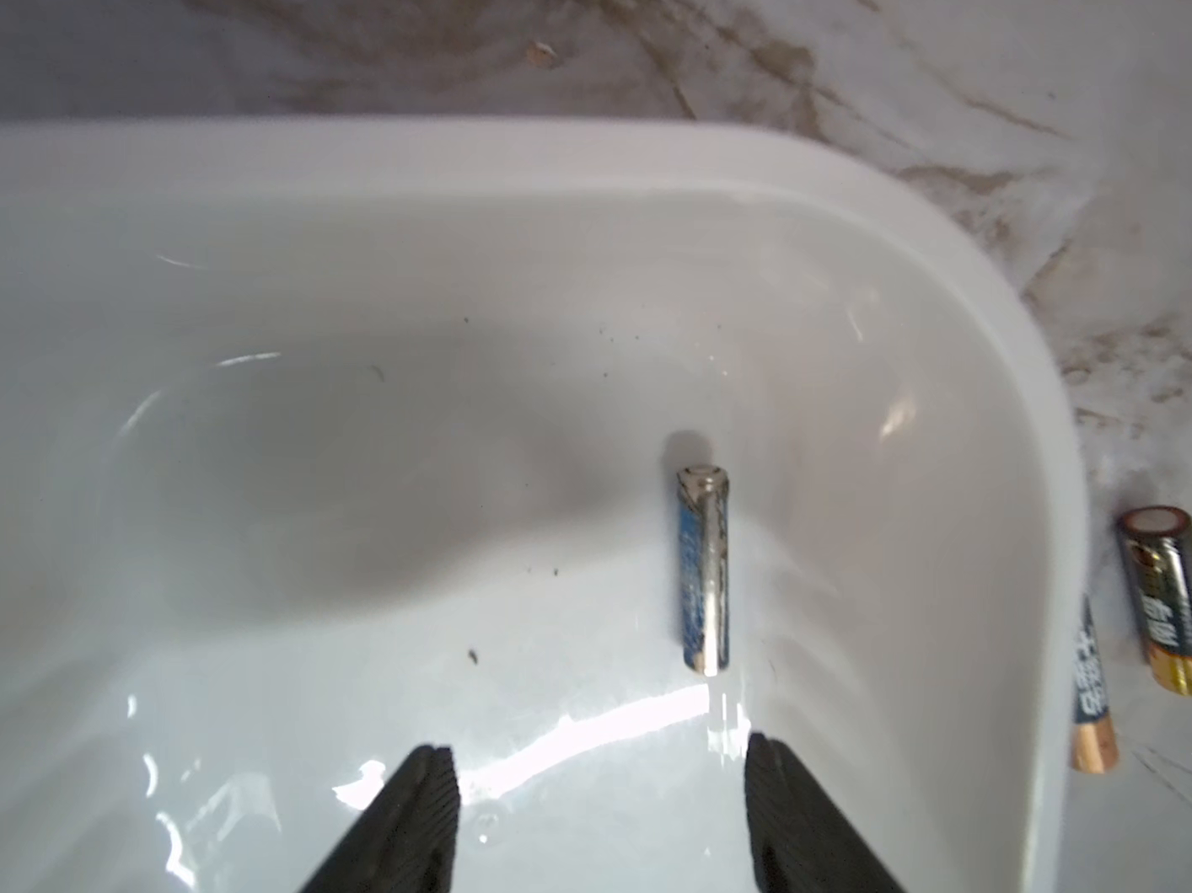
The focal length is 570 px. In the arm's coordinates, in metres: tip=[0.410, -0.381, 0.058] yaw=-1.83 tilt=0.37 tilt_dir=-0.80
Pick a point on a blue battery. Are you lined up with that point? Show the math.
Blue battery: at (706, 487)
Where the gripper would land: (574, 664)
Error right in the image ≈ 0.030 m
Error up in the image ≈ 0.037 m
Image right, in the arm's axes = (cos(yaw), sin(yaw)) = (cos(-1.83), sin(-1.83)) = (-0.256, -0.967)
Image up, in the arm's axes = (-sin(yaw), cos(yaw)) = (0.967, -0.256)
Move = error right * image right + error up * image up = 0.030 * (-0.256, -0.967) + 0.037 * (0.967, -0.256) = (0.028, -0.038) m
Target = tip + move = (0.410, -0.381) + (0.028, -0.038) = (0.438, -0.419) m
Distance to move = sqrt(0.028^2 + (-0.038)^2) = 0.047 m
Lined up (within 0.02 m)? 0.047 >= 0.02, so no
